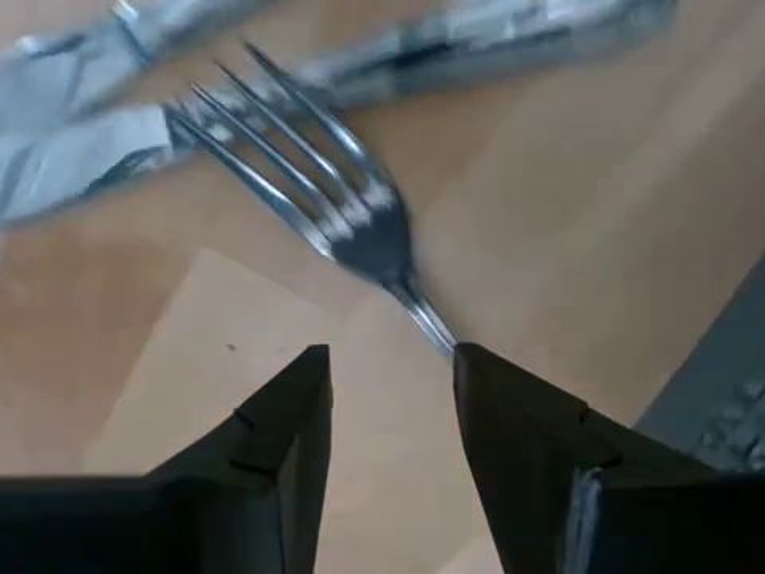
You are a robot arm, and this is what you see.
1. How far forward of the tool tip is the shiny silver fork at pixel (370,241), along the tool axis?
0.042 m
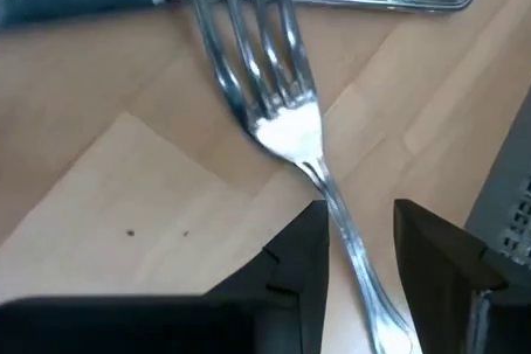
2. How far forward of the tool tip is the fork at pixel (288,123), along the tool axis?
0.022 m
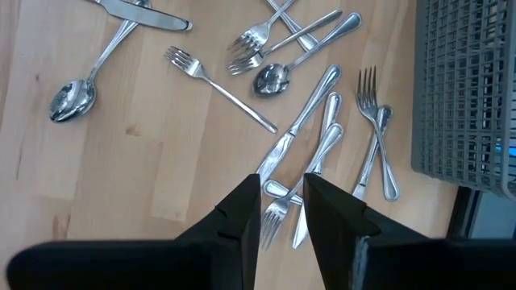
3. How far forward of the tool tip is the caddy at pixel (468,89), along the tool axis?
0.188 m
